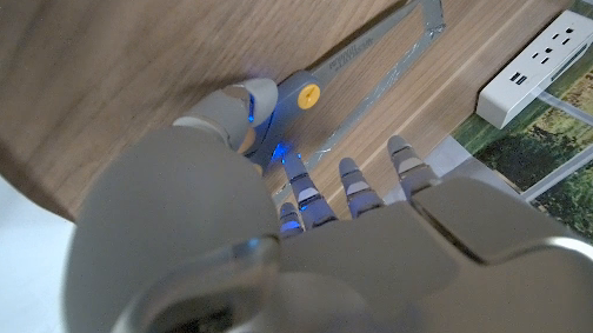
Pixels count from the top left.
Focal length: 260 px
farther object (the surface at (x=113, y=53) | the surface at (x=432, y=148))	The surface at (x=432, y=148).
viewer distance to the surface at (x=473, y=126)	0.44 meters.
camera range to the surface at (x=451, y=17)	0.21 meters.
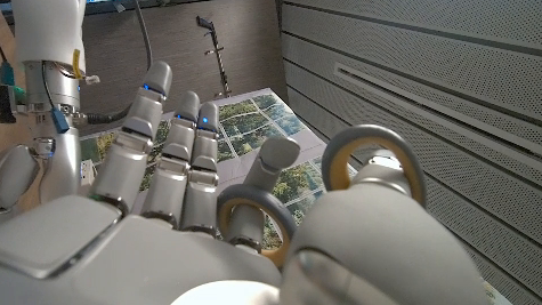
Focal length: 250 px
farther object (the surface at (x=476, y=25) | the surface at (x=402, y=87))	The surface at (x=402, y=87).
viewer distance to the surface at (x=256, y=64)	2.19 meters.
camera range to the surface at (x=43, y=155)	0.27 meters.
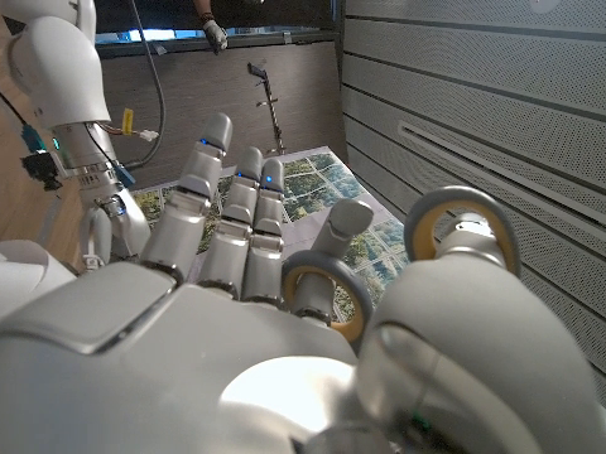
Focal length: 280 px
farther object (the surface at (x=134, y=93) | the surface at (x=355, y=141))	The surface at (x=355, y=141).
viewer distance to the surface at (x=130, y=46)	1.63 meters.
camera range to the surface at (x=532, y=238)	1.19 meters.
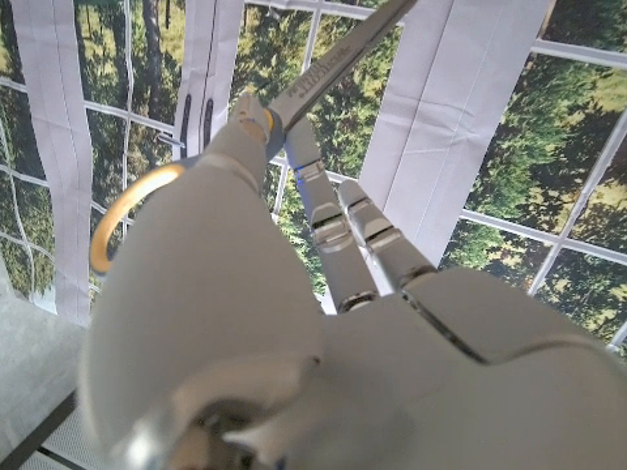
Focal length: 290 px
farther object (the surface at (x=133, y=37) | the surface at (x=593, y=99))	The surface at (x=133, y=37).
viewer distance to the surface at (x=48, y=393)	1.12 meters.
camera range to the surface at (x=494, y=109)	0.42 meters.
